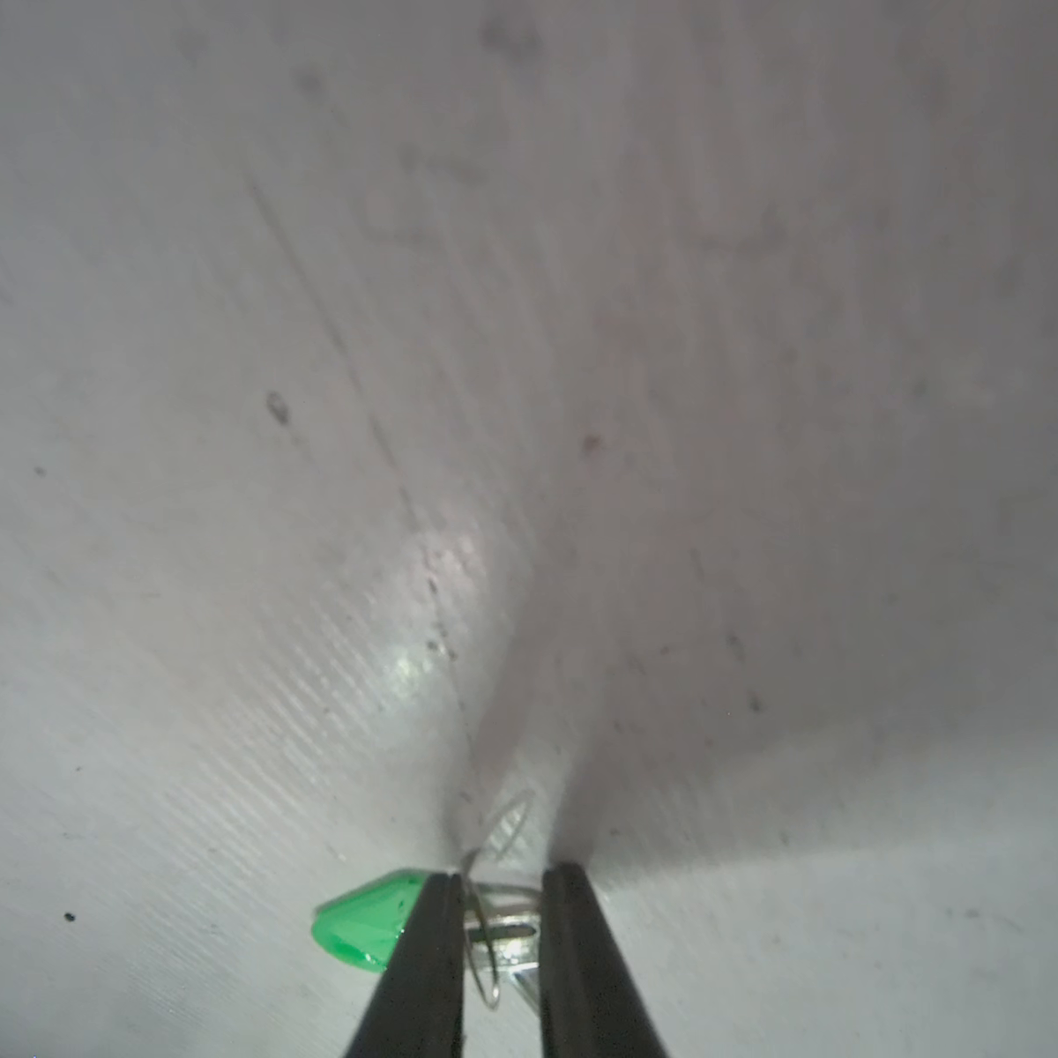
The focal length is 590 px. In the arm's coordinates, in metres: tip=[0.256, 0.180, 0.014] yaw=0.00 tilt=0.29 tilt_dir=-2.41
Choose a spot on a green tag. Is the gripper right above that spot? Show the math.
Green tag: at (363, 920)
Where the gripper would land: (477, 879)
Error right in the picture: about -0.023 m
Error up in the picture: about -0.027 m
Picture right, in the arm's axes = (cos(yaw), sin(yaw)) = (cos(0.00), sin(0.00)) = (1.000, 0.000)
Picture up, in the arm's axes = (-sin(yaw), cos(yaw)) = (0.000, 1.000)
Move = error right * picture right + error up * picture up = -0.023 * (1.000, 0.000) + (-0.027) * (0.000, 1.000) = (-0.023, -0.027) m
Target = tip + move = (0.256, 0.180) + (-0.023, -0.027) = (0.233, 0.153) m
Length of the move = sqrt((-0.023)^2 + (-0.027)^2) = 0.035 m
Lined up (within 0.02 m)? 0.035 >= 0.02, so no
